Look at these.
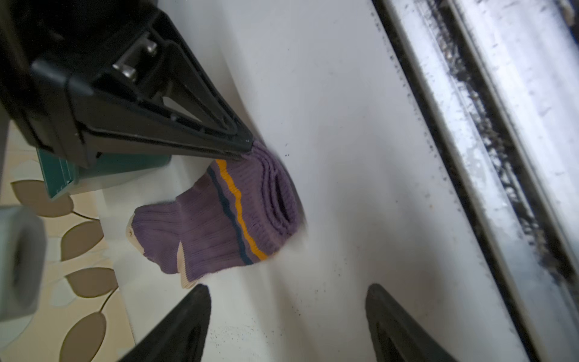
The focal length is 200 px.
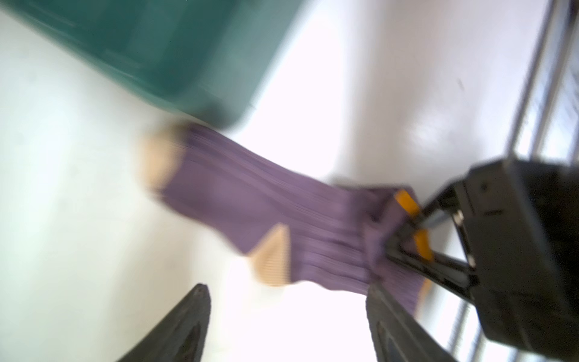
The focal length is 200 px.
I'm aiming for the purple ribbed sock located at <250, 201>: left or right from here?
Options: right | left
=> left
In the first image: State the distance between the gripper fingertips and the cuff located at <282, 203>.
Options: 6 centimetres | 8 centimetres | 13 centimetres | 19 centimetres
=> 6 centimetres
